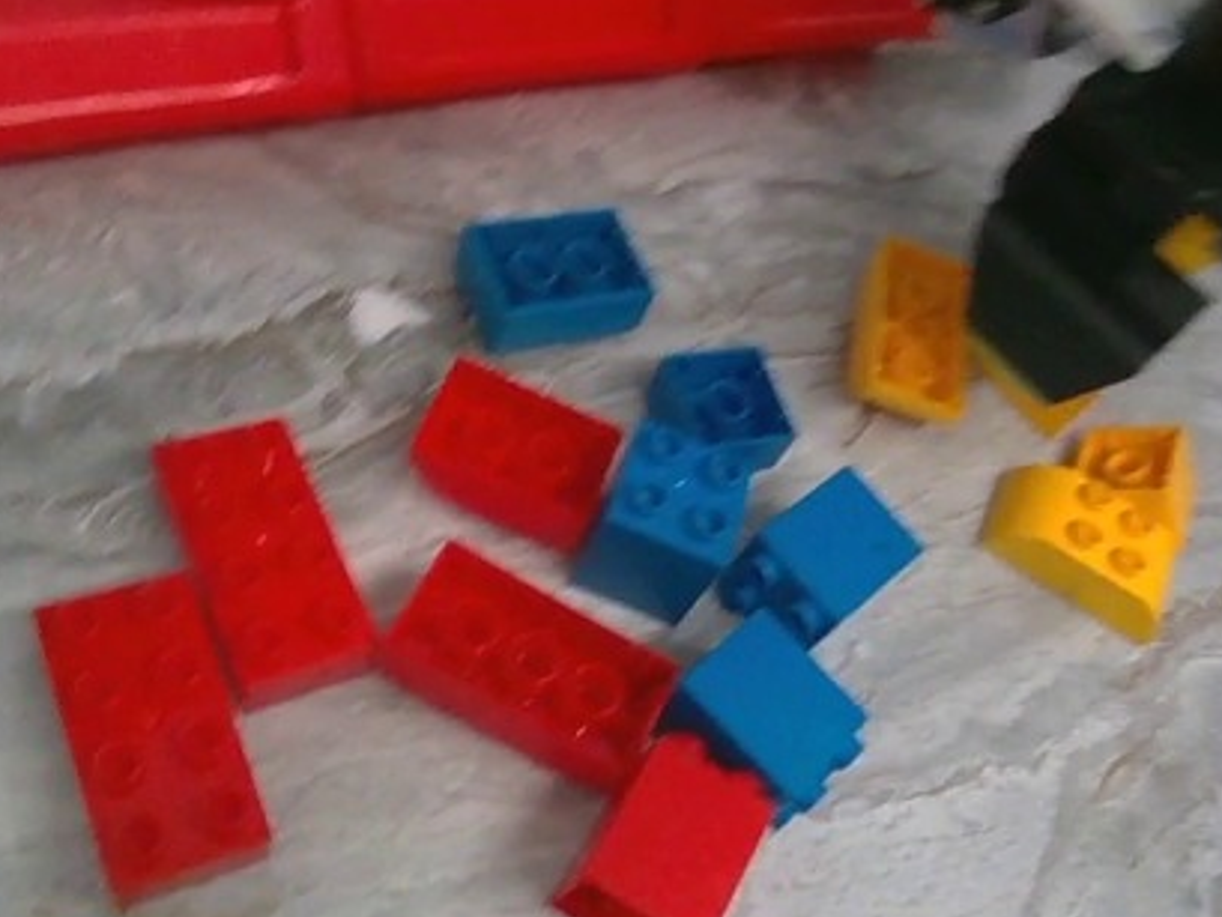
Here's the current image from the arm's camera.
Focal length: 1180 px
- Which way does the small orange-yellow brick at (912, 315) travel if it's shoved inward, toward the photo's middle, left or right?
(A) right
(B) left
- B
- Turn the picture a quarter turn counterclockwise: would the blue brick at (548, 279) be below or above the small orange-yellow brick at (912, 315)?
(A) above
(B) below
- B
